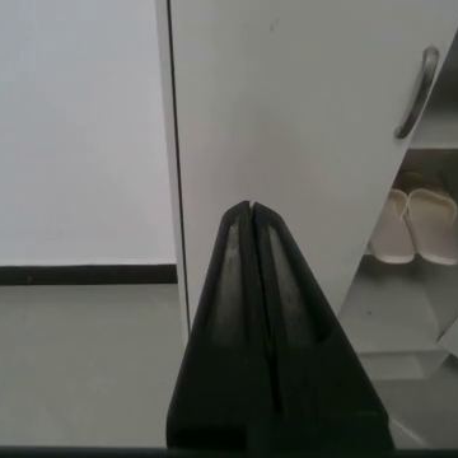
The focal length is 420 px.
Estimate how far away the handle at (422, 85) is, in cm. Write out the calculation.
Real span ~ 8.4 cm
Edges: (404, 138), (435, 48)
Span in the image = sqrt((435 - 404)**2 + (138 - 48)**2) = 95 px
Depth = focal length * real span / span in the image = 420 * 8.4 / 95 = 37.1 cm
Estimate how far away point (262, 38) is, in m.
0.32
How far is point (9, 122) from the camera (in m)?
0.68
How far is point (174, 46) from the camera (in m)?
0.32
